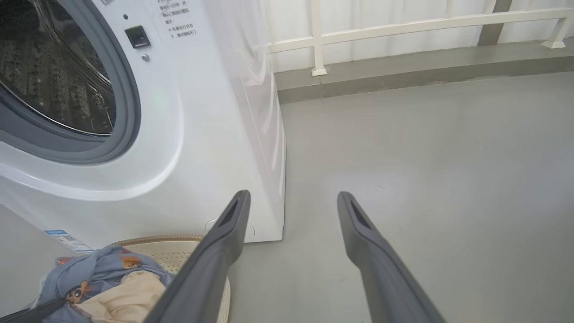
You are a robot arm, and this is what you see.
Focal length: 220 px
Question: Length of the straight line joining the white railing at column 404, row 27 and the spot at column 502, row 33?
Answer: approx 57.4 centimetres

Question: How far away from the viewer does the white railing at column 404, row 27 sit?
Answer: Close to 98.8 centimetres.

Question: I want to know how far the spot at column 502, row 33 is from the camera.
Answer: That's 106.0 centimetres.

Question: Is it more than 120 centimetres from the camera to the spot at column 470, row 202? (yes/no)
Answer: No

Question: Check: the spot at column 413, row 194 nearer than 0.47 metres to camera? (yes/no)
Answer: No

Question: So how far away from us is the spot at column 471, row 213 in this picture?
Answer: About 52.2 centimetres from the camera.

